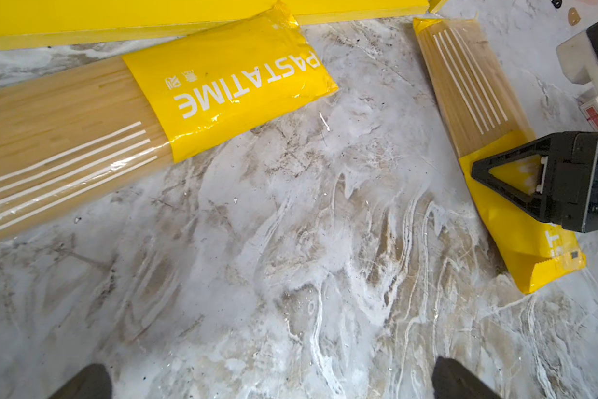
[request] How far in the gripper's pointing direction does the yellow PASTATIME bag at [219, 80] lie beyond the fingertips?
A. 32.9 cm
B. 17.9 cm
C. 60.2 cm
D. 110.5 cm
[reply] B
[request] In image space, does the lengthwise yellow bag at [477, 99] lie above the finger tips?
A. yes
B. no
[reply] A
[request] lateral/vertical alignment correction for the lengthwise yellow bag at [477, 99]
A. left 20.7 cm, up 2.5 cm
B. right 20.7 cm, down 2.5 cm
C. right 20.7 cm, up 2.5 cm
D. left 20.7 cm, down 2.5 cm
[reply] C
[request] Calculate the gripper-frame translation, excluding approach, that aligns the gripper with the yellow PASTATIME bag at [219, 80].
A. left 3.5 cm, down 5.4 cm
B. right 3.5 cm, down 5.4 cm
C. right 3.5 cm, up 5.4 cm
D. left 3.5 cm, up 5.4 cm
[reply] D
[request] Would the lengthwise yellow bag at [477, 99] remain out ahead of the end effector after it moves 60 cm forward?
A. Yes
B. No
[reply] B
